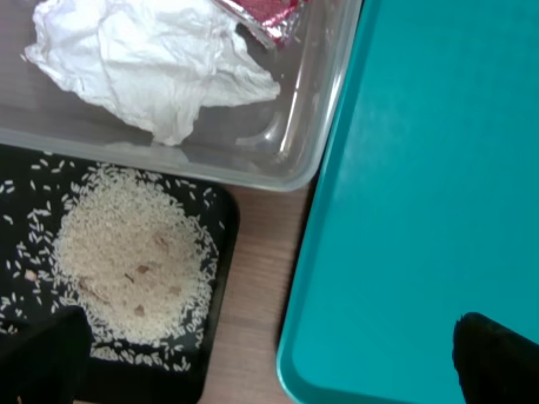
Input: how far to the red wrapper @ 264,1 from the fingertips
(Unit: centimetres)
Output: The Euclidean distance from the gripper fingertips to the red wrapper @ 264,1 is 23.0cm.
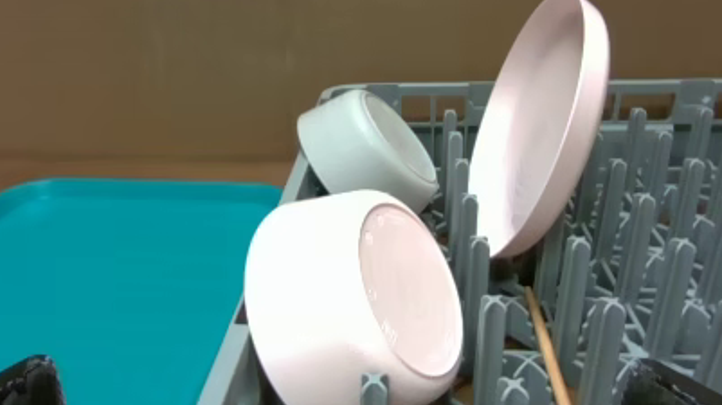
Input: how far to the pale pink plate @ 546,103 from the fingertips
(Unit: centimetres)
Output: The Euclidean distance from the gripper fingertips to the pale pink plate @ 546,103 is 35.8cm.
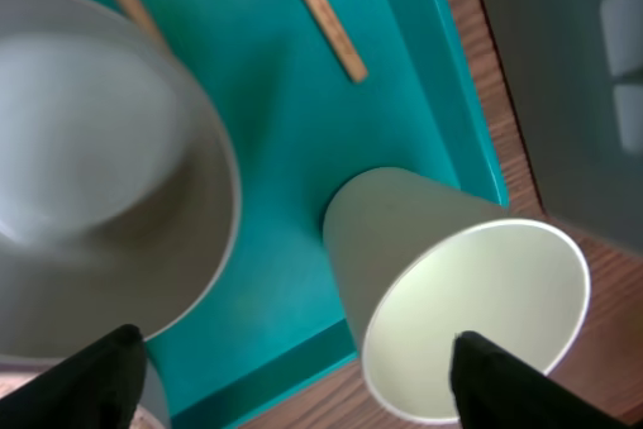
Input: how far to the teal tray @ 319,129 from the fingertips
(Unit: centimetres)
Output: The Euclidean distance from the gripper fingertips to the teal tray @ 319,129 is 10.8cm.
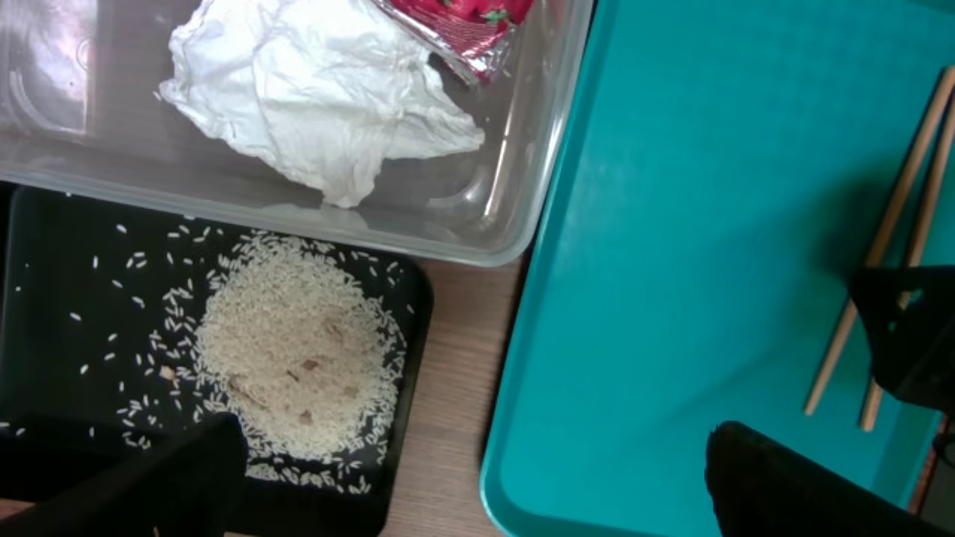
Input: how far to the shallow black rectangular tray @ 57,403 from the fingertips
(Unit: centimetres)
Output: The Euclidean distance from the gripper fingertips to the shallow black rectangular tray @ 57,403 is 34.8cm.
